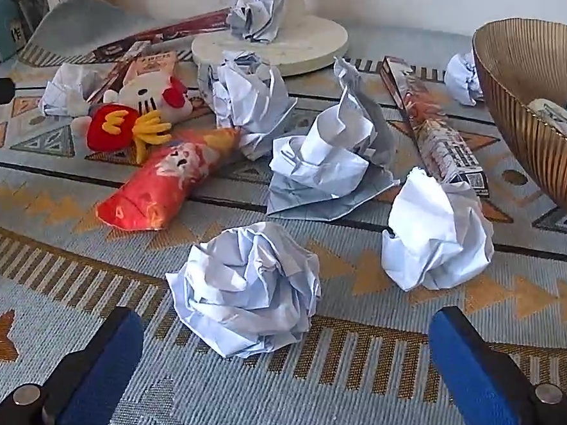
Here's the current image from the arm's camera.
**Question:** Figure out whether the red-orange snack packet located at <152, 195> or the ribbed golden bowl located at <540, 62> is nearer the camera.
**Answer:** The red-orange snack packet is nearer the lens.

